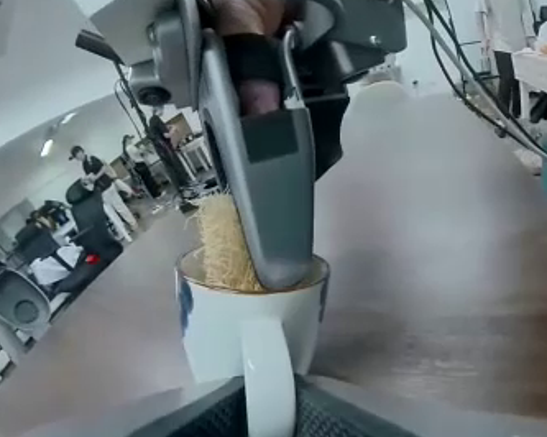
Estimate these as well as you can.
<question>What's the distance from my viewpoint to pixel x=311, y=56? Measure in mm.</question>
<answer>127 mm</answer>
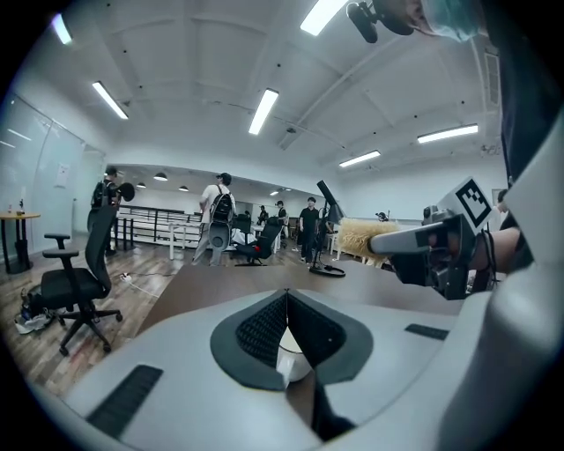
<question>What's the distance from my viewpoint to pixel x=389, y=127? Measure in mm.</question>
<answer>2161 mm</answer>
